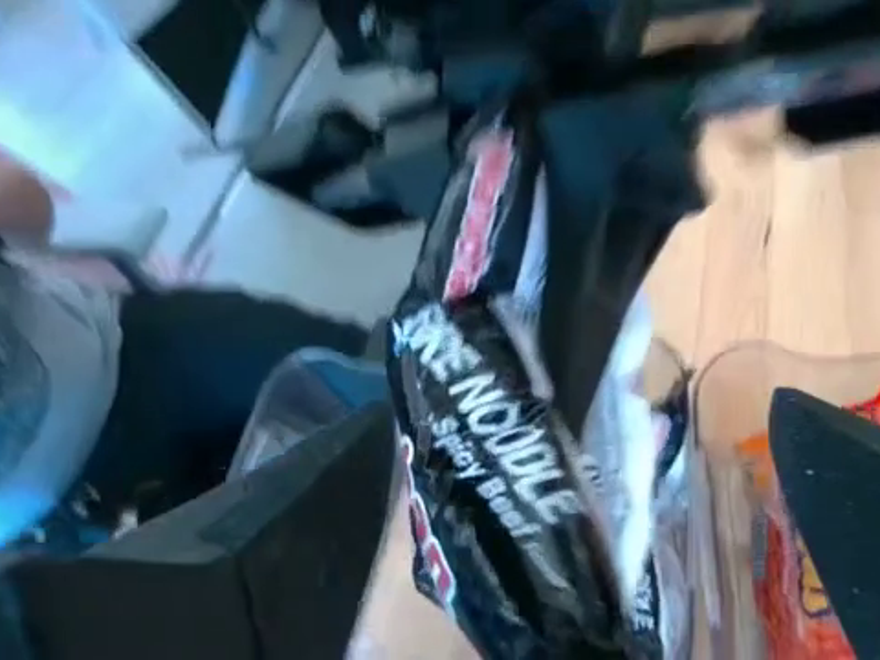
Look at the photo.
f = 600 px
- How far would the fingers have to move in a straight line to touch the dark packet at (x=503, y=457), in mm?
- Around 14 mm.
